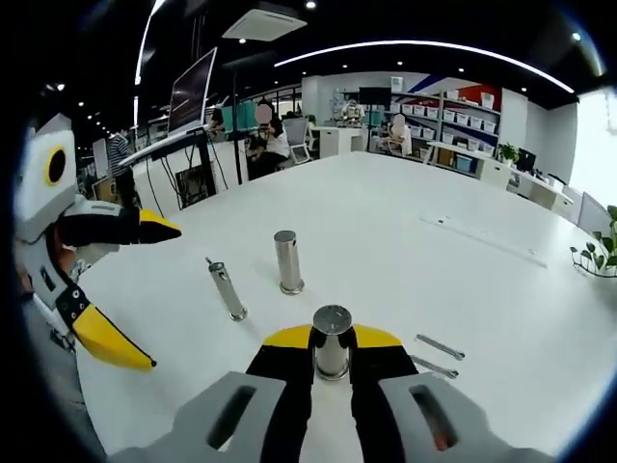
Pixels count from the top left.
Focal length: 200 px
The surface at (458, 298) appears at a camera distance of 7.2 inches.
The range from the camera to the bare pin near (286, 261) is 7.1 inches.
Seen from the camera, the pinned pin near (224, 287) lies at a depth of 5.8 inches.
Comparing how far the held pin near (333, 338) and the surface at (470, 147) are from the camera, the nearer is the held pin near (333, 338).
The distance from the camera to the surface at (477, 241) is 10.9 inches.
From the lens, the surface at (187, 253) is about 10.1 inches away.
